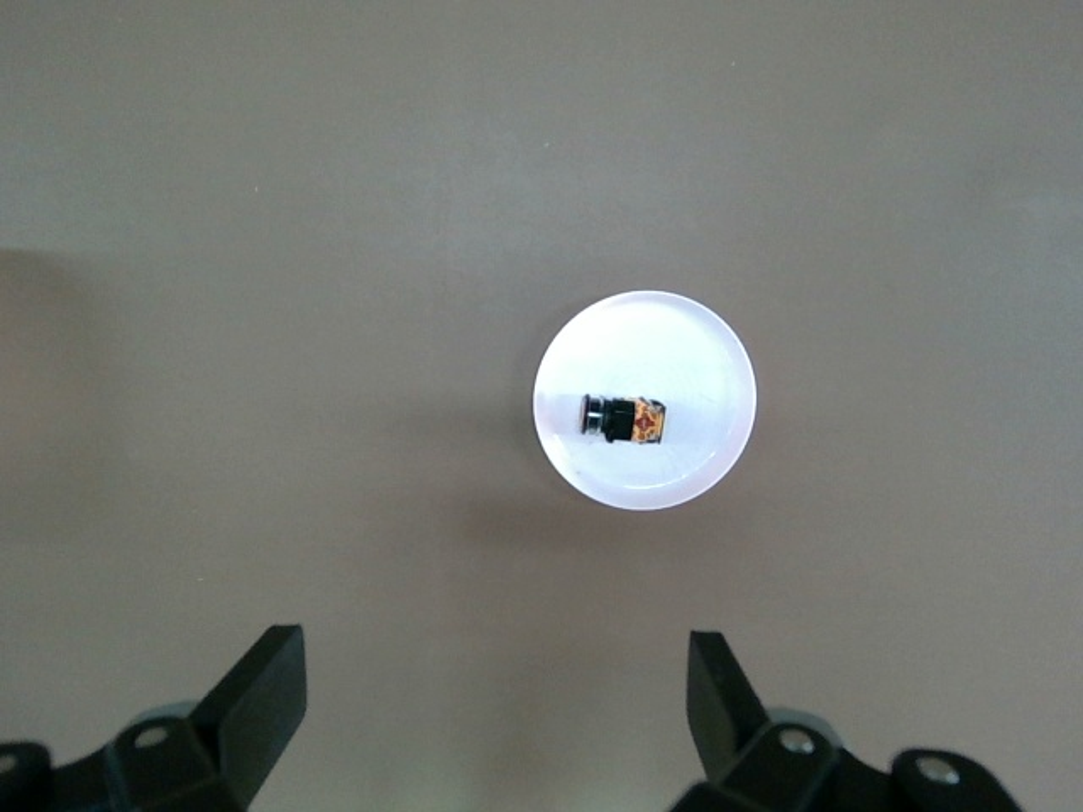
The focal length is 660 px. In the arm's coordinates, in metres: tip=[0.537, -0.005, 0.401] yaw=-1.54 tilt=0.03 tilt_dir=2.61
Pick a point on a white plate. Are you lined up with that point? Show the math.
White plate: pixel (655, 345)
Where the gripper would land: (536, 414)
Error right in the picture ≈ 0.102 m
Error up in the picture ≈ 0.054 m
Picture right, in the arm's axes = (cos(yaw), sin(yaw)) = (cos(-1.54), sin(-1.54)) = (0.031, -1.000)
Picture up, in the arm's axes = (-sin(yaw), cos(yaw)) = (1.000, 0.031)
Move = error right * picture right + error up * picture up = 0.102 * (0.031, -1.000) + 0.054 * (1.000, 0.031) = (0.057, -0.100) m
Goal = tip + move = (0.537, -0.005) + (0.057, -0.100) = (0.594, -0.105) m
Length of the move = sqrt(0.057^2 + (-0.100)^2) = 0.115 m
Lined up (within 0.02 m)? 0.115 >= 0.02, so no
